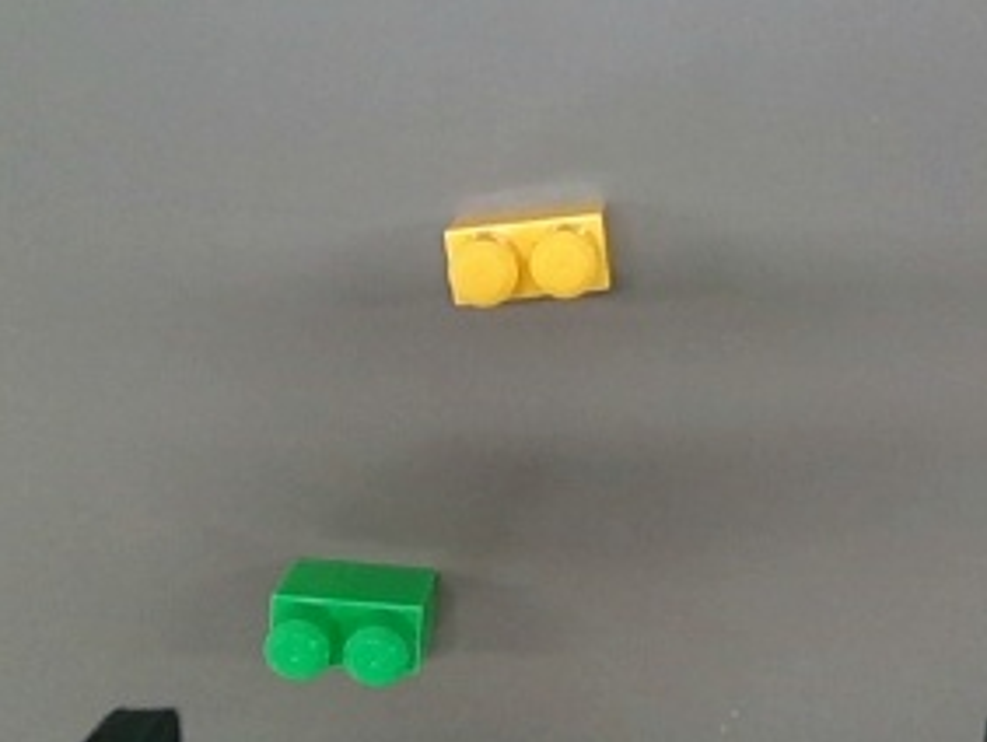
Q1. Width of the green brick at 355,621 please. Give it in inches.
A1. 2.6 inches wide.

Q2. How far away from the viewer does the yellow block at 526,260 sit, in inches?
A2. Its depth is about 20.9 inches.

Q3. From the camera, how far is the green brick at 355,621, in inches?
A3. That's 22.0 inches.

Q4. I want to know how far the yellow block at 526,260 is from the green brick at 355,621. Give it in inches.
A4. Around 6.6 inches, point to point.

